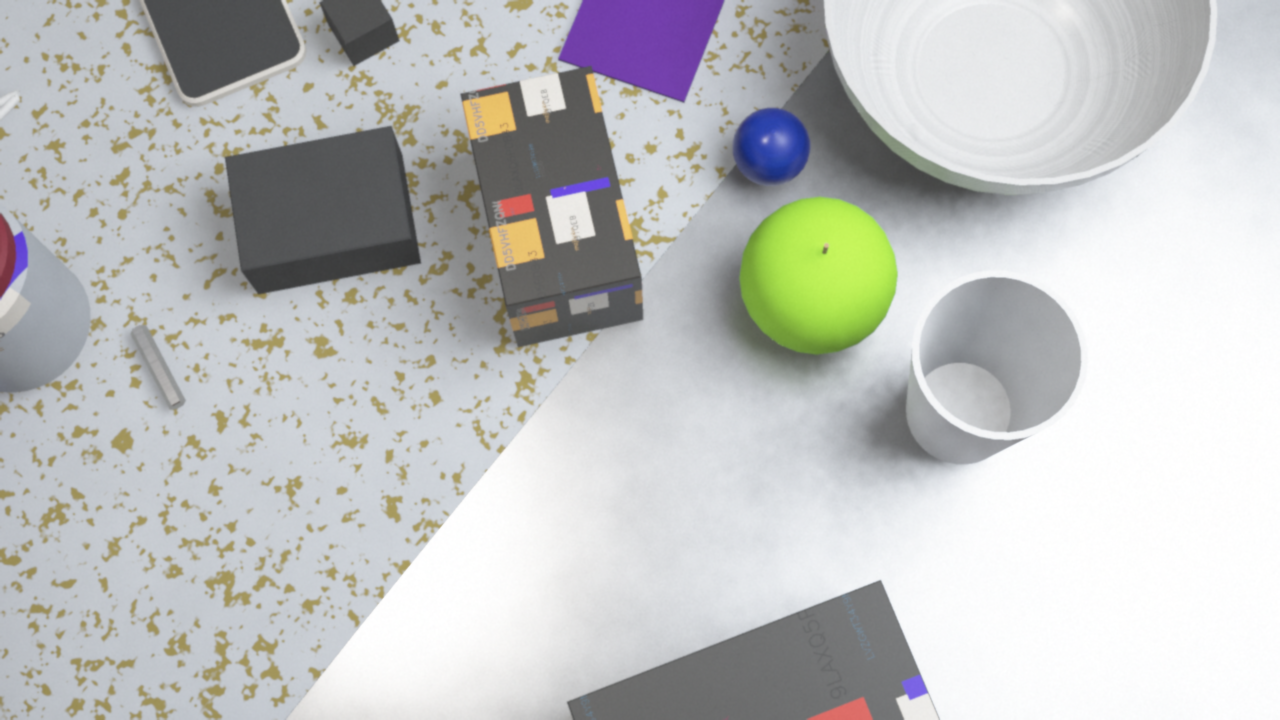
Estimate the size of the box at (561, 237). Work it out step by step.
Physical span ~ 13.0 cm
Edges: (527, 79), (582, 333)
Span in pixels = sqrt((582 - 527)**2 + (333 - 79)**2) = 260 px
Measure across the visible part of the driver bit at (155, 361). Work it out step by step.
Physical span ~ 4.9 cm
Edges: (137, 327), (179, 407)
Span in pixels = sqrt((179 - 137)**2 + (407 - 327)**2) = 90 px
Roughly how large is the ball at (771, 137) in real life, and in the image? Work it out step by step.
Physical span ~ 3.9 cm
Edges: (771, 108), (771, 185)
Span in pixels = 185 - 108 = 77 px
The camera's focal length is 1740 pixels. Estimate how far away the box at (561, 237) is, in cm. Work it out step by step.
Depth = focal length * physical span / span in pixels = 1740 * 13.0 / 260 = 87.0 cm
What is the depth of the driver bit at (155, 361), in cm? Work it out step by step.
Depth = focal length * physical span / span in pixels = 1740 * 4.9 / 90 = 94.7 cm
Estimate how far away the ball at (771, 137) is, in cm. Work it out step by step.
Depth = focal length * physical span / span in pixels = 1740 * 3.9 / 77 = 88.1 cm
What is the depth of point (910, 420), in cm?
86.6
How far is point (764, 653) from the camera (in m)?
0.793
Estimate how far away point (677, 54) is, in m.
0.935
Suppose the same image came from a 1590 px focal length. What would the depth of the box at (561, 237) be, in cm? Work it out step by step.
Depth = focal length * physical span / span in pixels = 1590 * 13.0 / 260 = 79.5 cm
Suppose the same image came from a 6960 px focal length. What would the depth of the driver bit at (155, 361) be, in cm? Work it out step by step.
Depth = focal length * physical span / span in pixels = 6960 * 4.9 / 90 = 378.9 cm
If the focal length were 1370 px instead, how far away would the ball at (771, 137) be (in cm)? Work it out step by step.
Depth = focal length * physical span / span in pixels = 1370 * 3.9 / 77 = 69.4 cm
